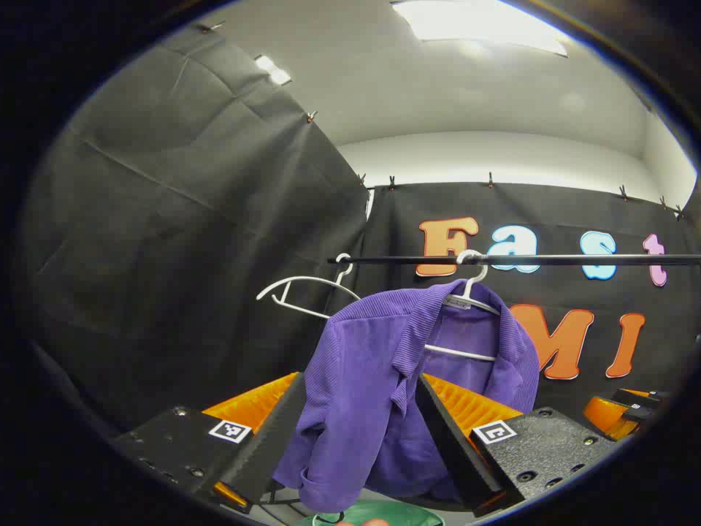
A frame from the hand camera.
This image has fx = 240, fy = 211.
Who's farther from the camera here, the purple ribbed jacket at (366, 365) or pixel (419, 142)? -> Pixel (419, 142).
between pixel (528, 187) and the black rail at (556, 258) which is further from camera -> Pixel (528, 187).
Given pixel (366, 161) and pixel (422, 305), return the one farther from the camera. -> Pixel (366, 161).
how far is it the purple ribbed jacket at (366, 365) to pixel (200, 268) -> 491 mm.
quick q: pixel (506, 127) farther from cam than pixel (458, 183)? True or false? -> True.
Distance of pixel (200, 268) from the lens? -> 517 mm.
